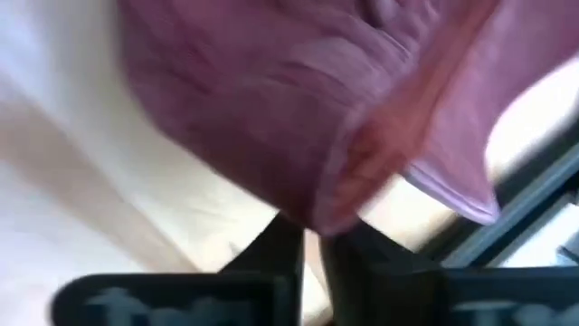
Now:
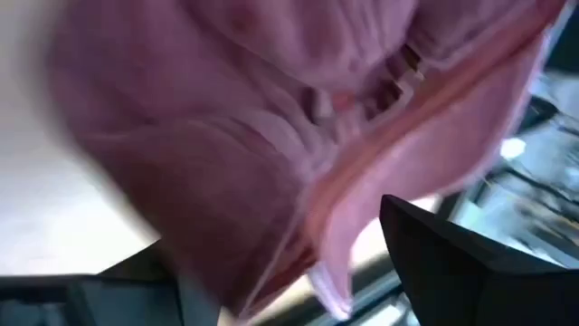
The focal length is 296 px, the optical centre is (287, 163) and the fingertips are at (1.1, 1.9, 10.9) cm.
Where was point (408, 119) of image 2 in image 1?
out of view
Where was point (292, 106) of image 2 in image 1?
[349, 21]
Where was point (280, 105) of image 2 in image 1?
[336, 26]
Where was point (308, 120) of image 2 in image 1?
[372, 28]
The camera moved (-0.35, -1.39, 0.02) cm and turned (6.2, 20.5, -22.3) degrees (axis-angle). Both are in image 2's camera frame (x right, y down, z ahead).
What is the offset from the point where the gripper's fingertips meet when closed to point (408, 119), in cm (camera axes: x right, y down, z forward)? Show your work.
Same point in image 1: out of view, so can't triangulate
Depth ~ 16.2 cm
Right of the camera = (x - centre x) * depth / focal length = (408 - 287) * 16.2 / 296 = 6.6 cm
Down from the camera = (y - centre y) * depth / focal length = (119 - 163) * 16.2 / 296 = -2.4 cm
From the fingertips = (right, down, depth) - fingertips = (6.6, -2.4, 16.2) - (1.1, 1.9, 10.9) = (5.5, -4.3, 5.3) cm
Between the fingers? no
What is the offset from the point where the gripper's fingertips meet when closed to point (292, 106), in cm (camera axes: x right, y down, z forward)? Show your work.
Same point in image 1: (349, 21)
Lens distortion: small
With the camera's turn undone = (349, 21) rotated by (-6.2, -20.5, 22.3) degrees = (284, 74)
Parallax in y = 74 - 106 = -32 px
Pixels from centre = 74 - 163 = -89 px
Depth = (focal length * move down - pixels from centre * move ahead) / parallax = (296 * (-1.39) - (-89) * 0.02) / (-32) = (-411.44 - (-1.78)) / (-32) = -409.66 / (-32) = 12.8 cm
Right of the camera = (x - centre x) * depth / focal length = (292 - 287) * 12.8 / 296 = 0.2 cm
Down from the camera = (y - centre y) * depth / focal length = (106 - 163) * 12.8 / 296 = -2.5 cm
From the fingertips = (right, down, depth) - fingertips = (0.2, -2.5, 12.8) - (1.1, 1.9, 10.9) = (-0.9, -4.4, 1.9) cm
Between the fingers? no
